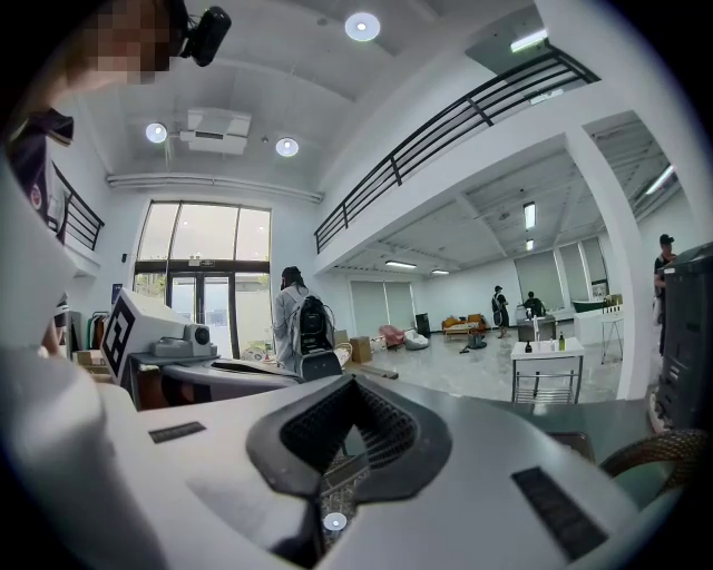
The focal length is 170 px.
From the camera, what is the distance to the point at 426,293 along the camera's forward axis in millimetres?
7187

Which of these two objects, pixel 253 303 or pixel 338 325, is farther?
pixel 338 325

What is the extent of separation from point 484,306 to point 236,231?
8.124 m

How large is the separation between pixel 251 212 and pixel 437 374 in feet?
18.725

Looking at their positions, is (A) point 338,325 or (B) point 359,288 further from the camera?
(B) point 359,288

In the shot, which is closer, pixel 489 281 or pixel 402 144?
pixel 402 144

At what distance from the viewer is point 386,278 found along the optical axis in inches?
231.19

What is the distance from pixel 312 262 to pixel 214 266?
239.2cm

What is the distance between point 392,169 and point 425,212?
1017 mm

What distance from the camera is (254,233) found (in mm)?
3732

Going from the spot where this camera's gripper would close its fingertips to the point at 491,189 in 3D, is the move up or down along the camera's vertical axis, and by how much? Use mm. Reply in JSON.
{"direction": "up", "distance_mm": 1469}

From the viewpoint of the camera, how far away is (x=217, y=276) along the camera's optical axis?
3.122 meters

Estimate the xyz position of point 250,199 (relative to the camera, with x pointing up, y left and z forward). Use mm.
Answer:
(2291, 2720, 3536)

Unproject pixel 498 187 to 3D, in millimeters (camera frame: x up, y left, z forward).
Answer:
(1432, -1975, 1711)

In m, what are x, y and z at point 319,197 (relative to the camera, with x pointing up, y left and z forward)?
(2.637, 1.085, 4.371)

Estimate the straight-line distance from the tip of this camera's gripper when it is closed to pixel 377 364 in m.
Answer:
4.424

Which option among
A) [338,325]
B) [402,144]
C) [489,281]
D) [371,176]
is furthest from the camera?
[489,281]

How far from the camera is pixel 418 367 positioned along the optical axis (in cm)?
337.7

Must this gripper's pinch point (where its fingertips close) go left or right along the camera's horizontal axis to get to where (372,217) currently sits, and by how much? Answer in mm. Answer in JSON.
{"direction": "right", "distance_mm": 254}

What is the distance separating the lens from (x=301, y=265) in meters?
4.170

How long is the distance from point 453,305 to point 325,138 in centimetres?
704.4

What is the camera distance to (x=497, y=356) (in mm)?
2799

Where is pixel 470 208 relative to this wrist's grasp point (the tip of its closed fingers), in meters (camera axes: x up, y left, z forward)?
(1.248, -1.676, 1.944)

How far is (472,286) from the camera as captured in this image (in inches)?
221.50

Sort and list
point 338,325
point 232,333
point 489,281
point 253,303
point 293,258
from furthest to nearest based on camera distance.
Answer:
point 489,281 > point 338,325 > point 293,258 > point 253,303 > point 232,333

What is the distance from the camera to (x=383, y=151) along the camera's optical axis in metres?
2.545

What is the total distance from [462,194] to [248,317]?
4606 millimetres
